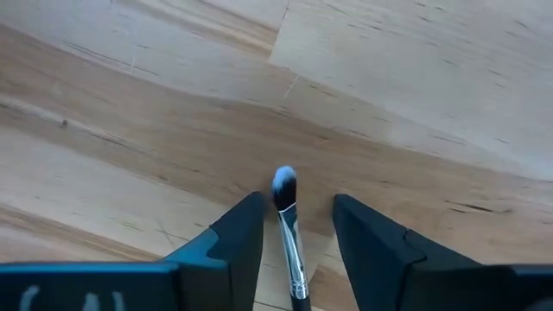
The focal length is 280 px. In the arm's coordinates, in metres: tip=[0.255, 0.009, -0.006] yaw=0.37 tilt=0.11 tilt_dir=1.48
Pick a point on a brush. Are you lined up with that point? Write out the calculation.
Brush: at (282, 188)
Going straight down, the gripper lands at: (303, 202)
Gap right in the picture ≈ -0.008 m
Gap up in the picture ≈ 0.005 m
Picture right, in the arm's axes = (cos(yaw), sin(yaw)) = (cos(0.37), sin(0.37)) = (0.932, 0.362)
Picture up, in the arm's axes = (-sin(yaw), cos(yaw)) = (-0.362, 0.932)
Move = gap right × picture right + gap up × picture up = -0.008 × (0.932, 0.362) + 0.005 × (-0.362, 0.932) = (-0.009, 0.002) m
Goal = tip + move = (0.255, 0.009) + (-0.009, 0.002) = (0.246, 0.011) m
Distance to move = √((-0.009)² + 0.002²) = 0.009 m
Lined up (within 0.02 m)? 0.009 < 0.02, so yes
